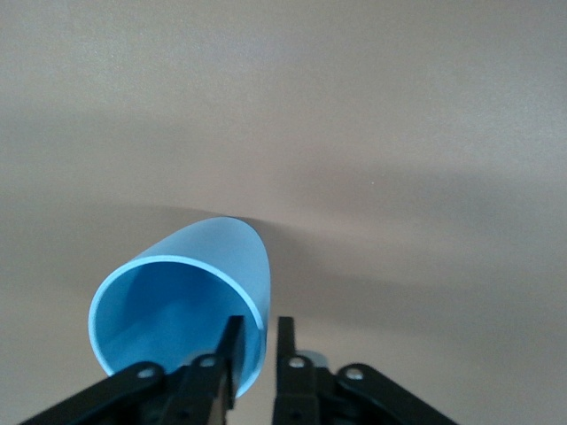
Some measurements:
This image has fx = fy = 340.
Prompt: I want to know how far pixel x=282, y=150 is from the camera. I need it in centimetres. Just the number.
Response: 22.7

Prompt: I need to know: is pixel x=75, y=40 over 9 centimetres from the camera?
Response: Yes.

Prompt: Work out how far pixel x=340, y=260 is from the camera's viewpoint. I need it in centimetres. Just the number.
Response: 24.6

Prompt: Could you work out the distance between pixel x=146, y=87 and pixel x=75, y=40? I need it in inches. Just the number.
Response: 2.0

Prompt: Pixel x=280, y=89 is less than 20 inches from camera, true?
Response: Yes.

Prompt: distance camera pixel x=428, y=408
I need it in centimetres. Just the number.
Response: 9.4

